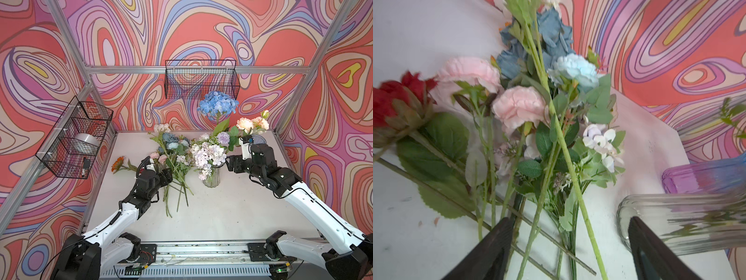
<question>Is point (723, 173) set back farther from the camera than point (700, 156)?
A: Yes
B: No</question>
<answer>B</answer>
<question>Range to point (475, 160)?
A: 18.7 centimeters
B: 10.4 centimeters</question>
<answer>A</answer>
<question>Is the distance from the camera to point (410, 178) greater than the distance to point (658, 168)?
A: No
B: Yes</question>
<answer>A</answer>
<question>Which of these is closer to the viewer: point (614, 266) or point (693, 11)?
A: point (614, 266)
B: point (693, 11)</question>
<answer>A</answer>
